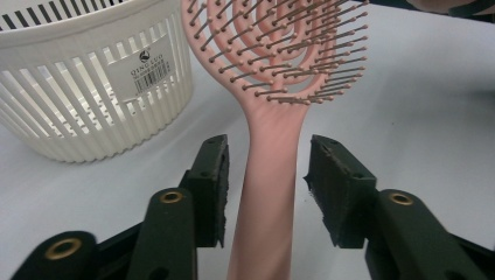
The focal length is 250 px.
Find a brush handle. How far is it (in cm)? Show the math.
Location: (262, 246)
Edge pixels: (243, 190), (293, 195)
Size in pixels = √((293 - 243)² + (195 - 190)²) = 50 px
Physical size ≈ 1.7 cm
Distance from the camera = focal length · physical size / size in pixels = 250 · 1.7 / 50 = 8.5 cm
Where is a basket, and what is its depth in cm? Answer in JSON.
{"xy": [97, 84], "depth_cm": 15.1}
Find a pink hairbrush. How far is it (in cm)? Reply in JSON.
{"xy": [266, 43], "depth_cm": 9.0}
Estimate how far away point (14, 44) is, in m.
0.12
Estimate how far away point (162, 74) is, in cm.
18.4
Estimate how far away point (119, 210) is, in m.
0.17
